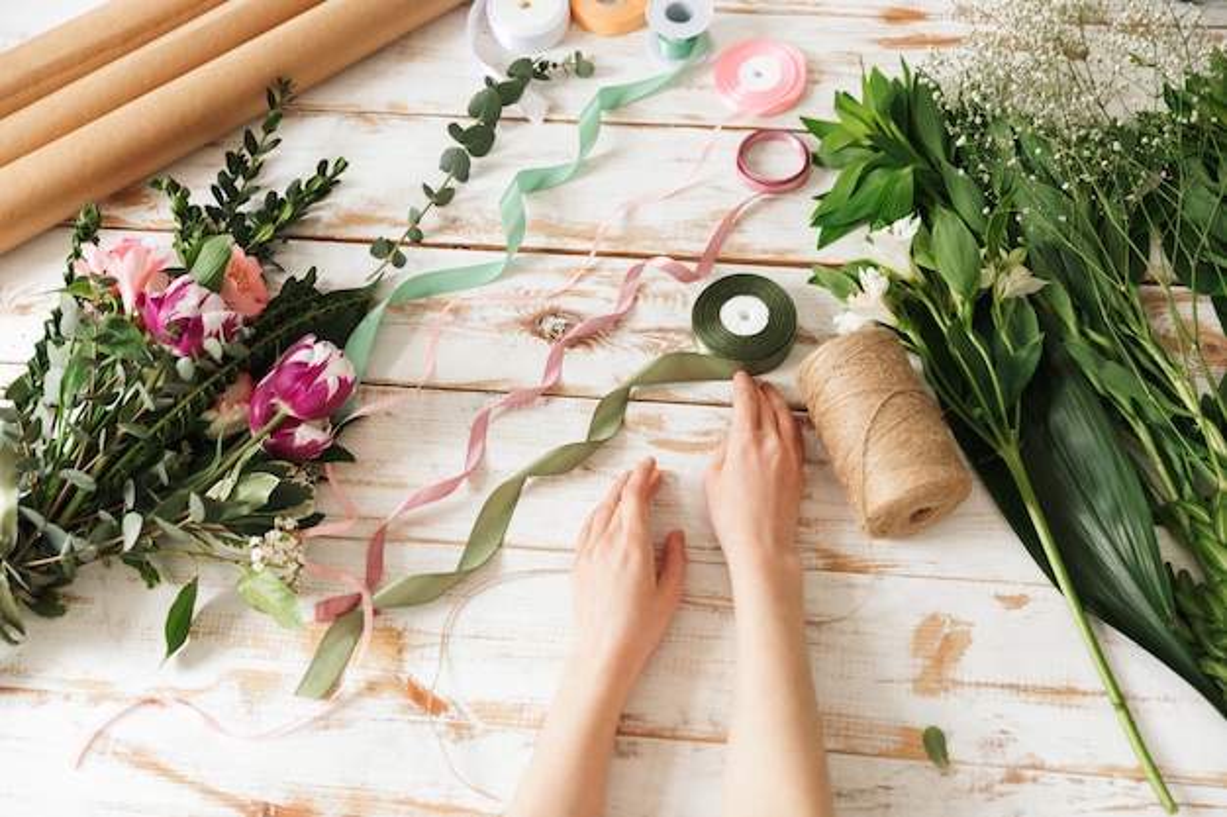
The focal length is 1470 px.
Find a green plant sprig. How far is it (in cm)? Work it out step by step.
Location: (471, 145)
Endpoints: (369, 277), (575, 51)
Apparent span = √((575 - 369)² + (277 - 51)²) = 306 px
Actual span ≈ 26.4 cm
Depth = focal length × actual span / apparent span = 1470 × 26.4 / 306 = 126.8 cm
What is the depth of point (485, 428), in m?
1.177
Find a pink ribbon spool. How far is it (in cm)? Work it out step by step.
Location: (761, 77)
Endpoints: (714, 75), (806, 77)
Apparent span = √((806 - 714)² + (77 - 75)²) = 92 px
Actual span ≈ 8.1 cm
Depth = focal length × actual span / apparent span = 1470 × 8.1 / 92 = 129.4 cm
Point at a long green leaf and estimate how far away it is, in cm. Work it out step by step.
Location: (1090, 514)
Endpoints: (1031, 381), (1224, 714)
Apparent span = √((1224 - 1031)² + (714 - 381)²) = 385 px
Actual span ≈ 28.9 cm
Depth = focal length × actual span / apparent span = 1470 × 28.9 / 385 = 110.3 cm
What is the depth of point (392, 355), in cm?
122.1
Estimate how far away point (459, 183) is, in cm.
128.3
